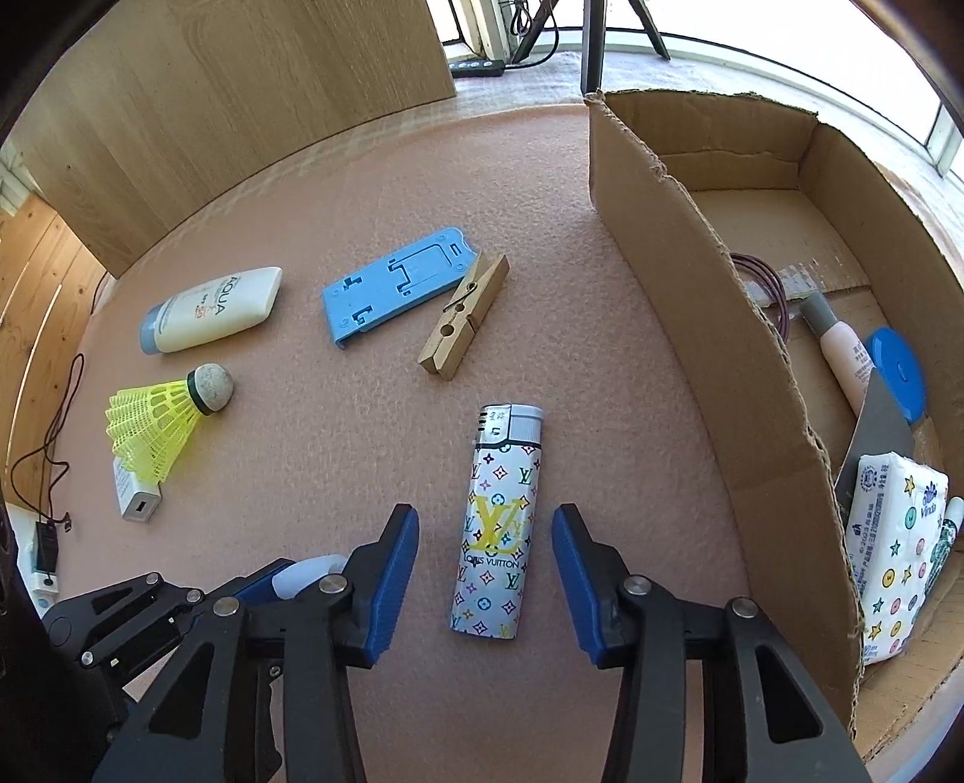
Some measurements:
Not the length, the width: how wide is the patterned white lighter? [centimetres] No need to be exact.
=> 2 cm
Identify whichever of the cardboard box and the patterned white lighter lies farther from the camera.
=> the patterned white lighter
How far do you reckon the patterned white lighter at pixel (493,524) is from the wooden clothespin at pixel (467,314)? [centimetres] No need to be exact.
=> 8 cm
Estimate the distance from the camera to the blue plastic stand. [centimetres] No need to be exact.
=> 16 cm
